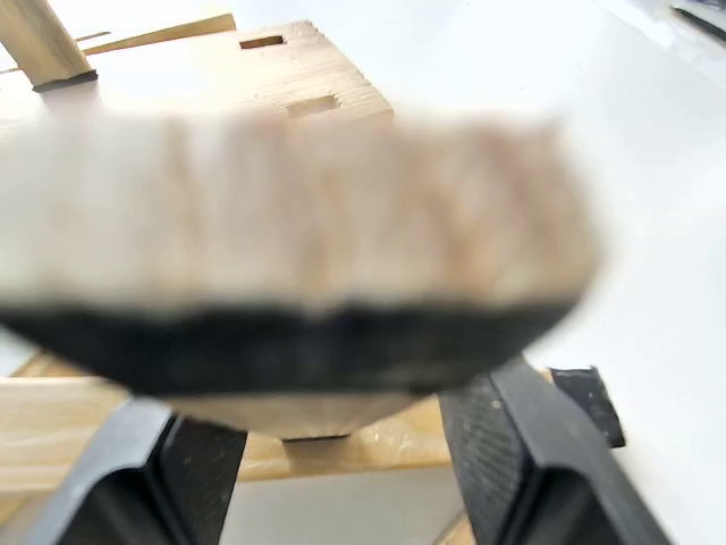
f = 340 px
What's the camera's distance to pixel (352, 139)?
A) 2.7 inches B) 1.3 inches C) 5.5 inches D) 0.6 inches
Answer: B
How far from pixel (197, 502) is pixel (52, 27)?
A) 5.3 inches B) 11.3 inches C) 23.9 inches D) 2.5 inches
Answer: B
What is the depth separation between pixel (197, 502) and pixel (52, 27), the farther of the two?
A) 5.3 inches B) 3.3 inches
Answer: A
Am I right that pixel (314, 175) is closer to the camera than pixel (211, 484), or not?
A) No B) Yes
Answer: B
Report the depth value at pixel (512, 399).
A) 4.4 inches B) 2.4 inches C) 1.3 inches D) 0.7 inches
Answer: B
5 inches: is pixel (464, 466) farther than that from the camera?
A) No B) Yes
Answer: A
What's the as-the-crow-flies distance from pixel (512, 399) to pixel (211, 484)?
A) 2.4 inches B) 7.5 inches C) 4.3 inches
Answer: A
Distance from pixel (352, 139) to pixel (464, 466)?
A) 2.8 inches B) 2.0 inches C) 4.0 inches D) 5.6 inches
Answer: A
